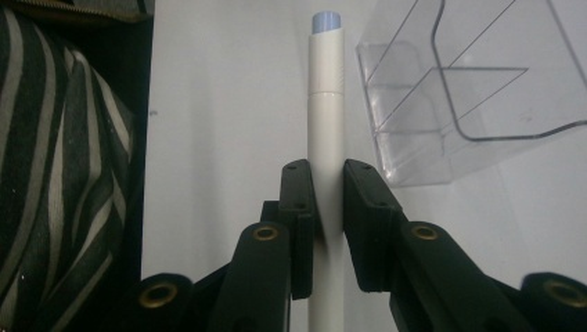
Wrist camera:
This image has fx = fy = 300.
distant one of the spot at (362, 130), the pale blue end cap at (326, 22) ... the spot at (362, 130)
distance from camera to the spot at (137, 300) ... 5.0 centimeters
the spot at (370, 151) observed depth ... 22.5 centimeters
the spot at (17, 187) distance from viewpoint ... 18.3 centimeters
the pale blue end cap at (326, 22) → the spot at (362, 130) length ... 15.0 centimeters
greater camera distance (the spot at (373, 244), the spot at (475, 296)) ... the spot at (373, 244)
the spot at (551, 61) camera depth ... 15.2 centimeters
